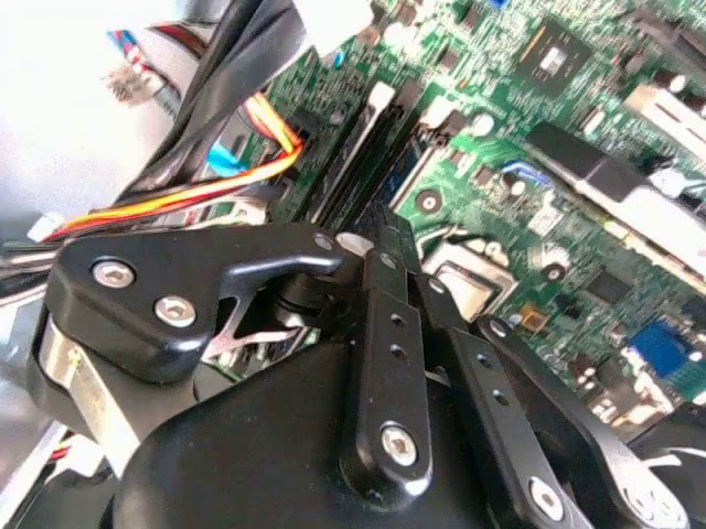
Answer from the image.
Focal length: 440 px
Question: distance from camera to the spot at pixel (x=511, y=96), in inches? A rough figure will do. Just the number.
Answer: 7

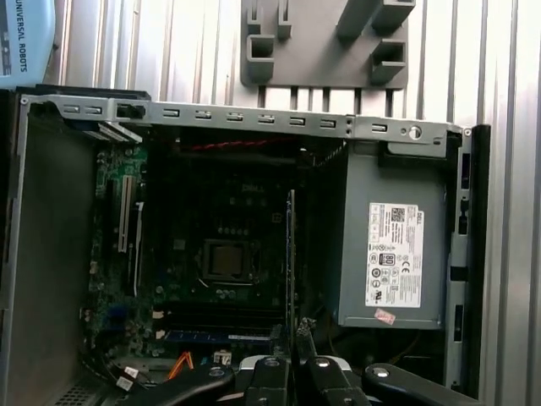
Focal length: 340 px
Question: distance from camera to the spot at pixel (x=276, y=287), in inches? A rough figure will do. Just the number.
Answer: 15

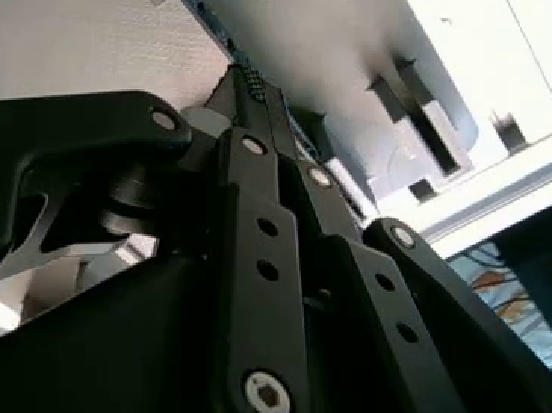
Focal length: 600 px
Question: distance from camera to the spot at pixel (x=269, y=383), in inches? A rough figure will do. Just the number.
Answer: 3

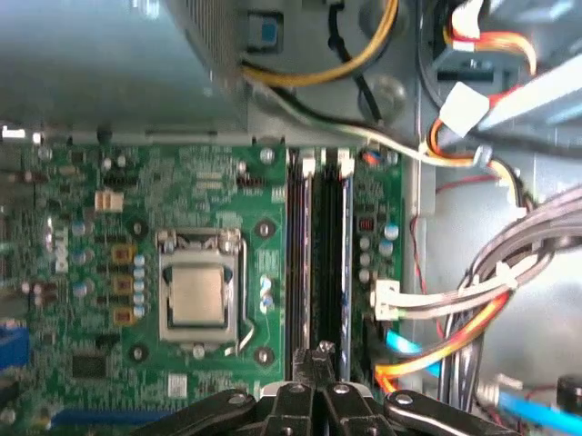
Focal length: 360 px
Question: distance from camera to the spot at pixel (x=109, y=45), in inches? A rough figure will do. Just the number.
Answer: 4

